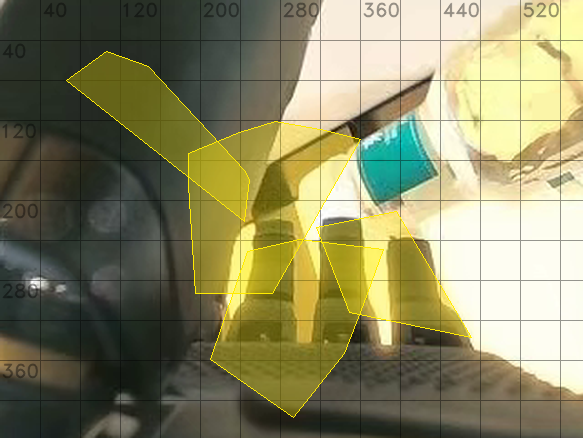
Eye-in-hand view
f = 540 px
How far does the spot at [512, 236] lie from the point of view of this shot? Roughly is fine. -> The spot at [512, 236] sits about 67 centimeters away.
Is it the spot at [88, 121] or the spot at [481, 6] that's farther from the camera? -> The spot at [481, 6] is deeper.
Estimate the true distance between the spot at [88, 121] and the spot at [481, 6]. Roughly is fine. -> Best guess: 56 centimeters.
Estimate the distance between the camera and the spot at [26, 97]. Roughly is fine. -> The depth is 5 centimeters.
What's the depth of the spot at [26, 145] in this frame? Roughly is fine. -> The camera is 5 centimeters from the spot at [26, 145].
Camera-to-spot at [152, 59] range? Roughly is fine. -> The depth is 6 centimeters.
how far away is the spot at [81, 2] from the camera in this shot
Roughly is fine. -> About 6 centimeters from the camera.
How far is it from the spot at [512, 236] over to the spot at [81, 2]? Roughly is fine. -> ~68 centimeters
